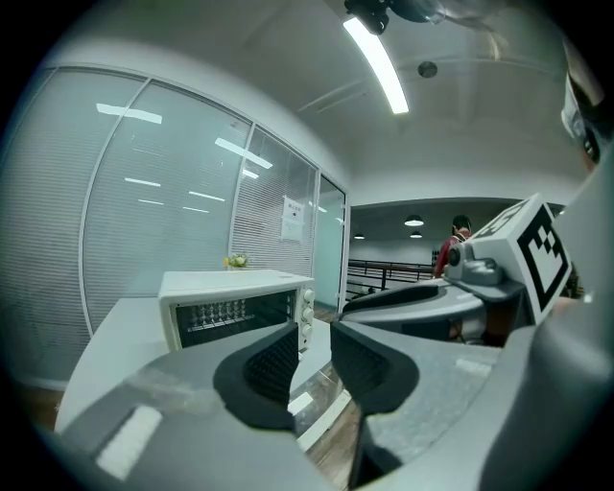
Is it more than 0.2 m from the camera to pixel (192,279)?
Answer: Yes
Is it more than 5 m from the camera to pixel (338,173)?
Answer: No
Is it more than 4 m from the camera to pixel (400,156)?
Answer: No
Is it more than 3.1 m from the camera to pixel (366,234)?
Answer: Yes
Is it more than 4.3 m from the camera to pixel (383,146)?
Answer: No
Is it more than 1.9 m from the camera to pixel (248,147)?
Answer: No
